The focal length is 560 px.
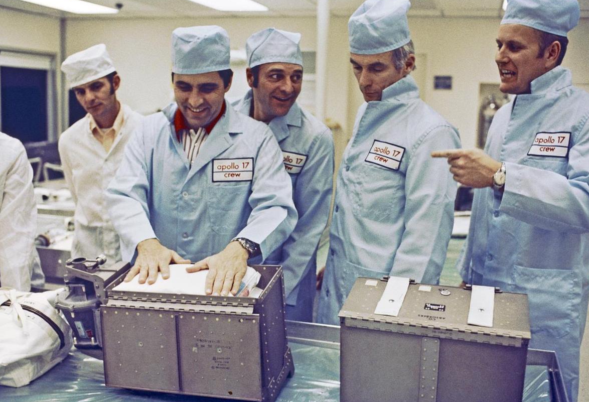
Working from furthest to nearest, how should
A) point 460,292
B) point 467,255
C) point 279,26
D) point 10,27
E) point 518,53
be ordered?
1. point 279,26
2. point 10,27
3. point 467,255
4. point 518,53
5. point 460,292

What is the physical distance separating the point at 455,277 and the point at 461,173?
2157 millimetres

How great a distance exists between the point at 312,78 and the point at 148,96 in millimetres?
2162

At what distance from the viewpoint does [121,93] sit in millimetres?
7288

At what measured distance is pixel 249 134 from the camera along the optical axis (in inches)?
68.2

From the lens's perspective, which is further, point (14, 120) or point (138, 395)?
point (14, 120)

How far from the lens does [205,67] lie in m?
1.65

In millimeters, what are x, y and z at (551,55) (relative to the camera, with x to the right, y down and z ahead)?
(727, -411, 1579)

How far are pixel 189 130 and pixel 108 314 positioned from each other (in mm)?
688

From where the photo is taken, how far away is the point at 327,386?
137 cm

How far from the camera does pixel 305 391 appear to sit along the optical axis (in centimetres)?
135

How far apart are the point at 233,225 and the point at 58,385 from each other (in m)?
0.64

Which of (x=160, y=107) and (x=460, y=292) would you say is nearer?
(x=460, y=292)

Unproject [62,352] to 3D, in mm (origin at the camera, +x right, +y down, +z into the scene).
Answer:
(-605, 395, 1455)

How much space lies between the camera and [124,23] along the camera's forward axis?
23.0 feet

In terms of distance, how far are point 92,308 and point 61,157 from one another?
1.35m

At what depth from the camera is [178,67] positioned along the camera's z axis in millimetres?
1650

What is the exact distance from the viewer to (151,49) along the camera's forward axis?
707 cm

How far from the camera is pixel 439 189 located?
5.08ft

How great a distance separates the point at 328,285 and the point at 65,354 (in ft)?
2.70

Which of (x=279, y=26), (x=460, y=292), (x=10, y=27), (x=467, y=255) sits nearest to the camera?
(x=460, y=292)

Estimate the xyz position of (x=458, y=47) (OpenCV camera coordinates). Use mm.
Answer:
(1856, -1734, 6326)

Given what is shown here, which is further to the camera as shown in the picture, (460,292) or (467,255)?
(467,255)
